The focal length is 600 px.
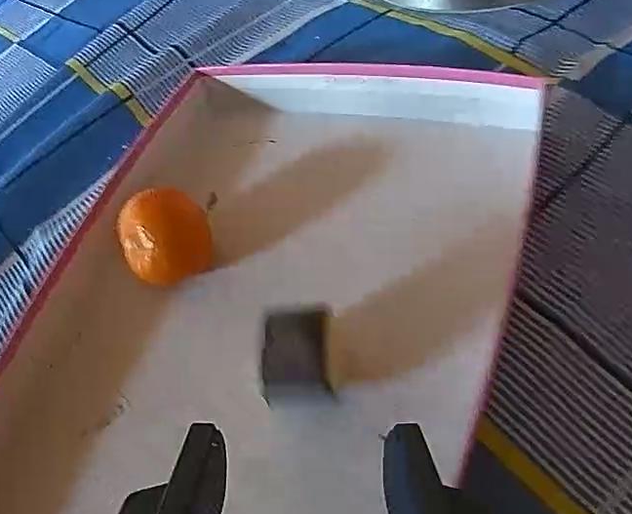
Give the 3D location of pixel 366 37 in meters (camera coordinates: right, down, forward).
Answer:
(0.030, -0.131, 0.342)

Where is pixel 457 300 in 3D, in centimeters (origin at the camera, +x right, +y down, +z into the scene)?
(5.3, 1.6, 21.8)

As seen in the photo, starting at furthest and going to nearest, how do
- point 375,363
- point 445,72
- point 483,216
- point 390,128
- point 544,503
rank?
1. point 390,128
2. point 445,72
3. point 483,216
4. point 375,363
5. point 544,503

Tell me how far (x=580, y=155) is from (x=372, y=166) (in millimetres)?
96

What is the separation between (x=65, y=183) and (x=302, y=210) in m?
0.158

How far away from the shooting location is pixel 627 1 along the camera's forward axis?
30.9 centimetres

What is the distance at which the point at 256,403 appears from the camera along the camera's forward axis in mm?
216

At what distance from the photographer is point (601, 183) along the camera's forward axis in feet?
0.770

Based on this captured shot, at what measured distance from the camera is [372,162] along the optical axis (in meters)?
0.274

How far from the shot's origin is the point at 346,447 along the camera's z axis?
197 mm

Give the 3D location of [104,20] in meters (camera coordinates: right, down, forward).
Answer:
(-0.187, -0.212, 0.483)

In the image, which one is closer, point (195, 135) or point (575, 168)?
point (575, 168)

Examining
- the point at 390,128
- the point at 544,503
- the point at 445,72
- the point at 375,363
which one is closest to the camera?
the point at 544,503

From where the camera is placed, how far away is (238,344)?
23.4 centimetres

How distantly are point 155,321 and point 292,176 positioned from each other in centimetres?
9.3

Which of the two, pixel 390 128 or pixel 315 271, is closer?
pixel 315 271

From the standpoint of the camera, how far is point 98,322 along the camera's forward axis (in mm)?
262

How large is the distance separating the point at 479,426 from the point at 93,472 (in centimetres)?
14.8

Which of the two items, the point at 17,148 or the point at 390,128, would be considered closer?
the point at 390,128

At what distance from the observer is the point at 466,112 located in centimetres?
26.4

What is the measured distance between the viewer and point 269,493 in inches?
7.63

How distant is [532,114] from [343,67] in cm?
9.3

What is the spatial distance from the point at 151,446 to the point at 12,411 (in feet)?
0.236
